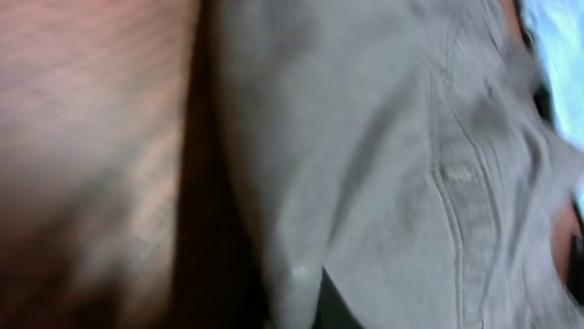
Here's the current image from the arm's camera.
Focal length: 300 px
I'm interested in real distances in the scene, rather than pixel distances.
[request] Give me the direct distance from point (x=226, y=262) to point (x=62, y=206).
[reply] I get 0.054 metres.
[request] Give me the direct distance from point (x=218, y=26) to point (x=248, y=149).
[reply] I get 0.050 metres.
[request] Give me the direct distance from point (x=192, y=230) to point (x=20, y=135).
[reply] I get 0.055 metres.
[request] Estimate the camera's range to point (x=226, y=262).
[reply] Close to 0.109 metres.
